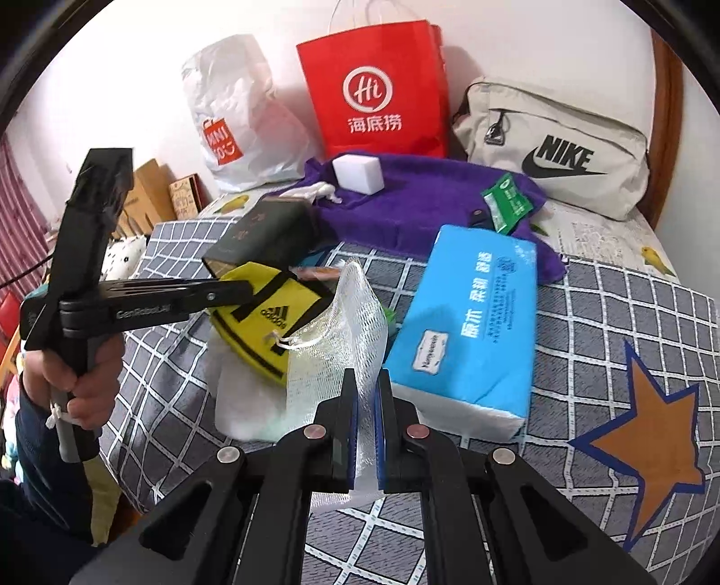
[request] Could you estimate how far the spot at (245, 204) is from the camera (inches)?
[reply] 18.7 in
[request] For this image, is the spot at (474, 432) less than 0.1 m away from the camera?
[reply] nope
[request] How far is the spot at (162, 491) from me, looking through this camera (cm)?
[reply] 15.2 cm
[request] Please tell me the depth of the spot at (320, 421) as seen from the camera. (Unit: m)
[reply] 0.083 m
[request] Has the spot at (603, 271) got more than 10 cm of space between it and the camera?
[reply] yep
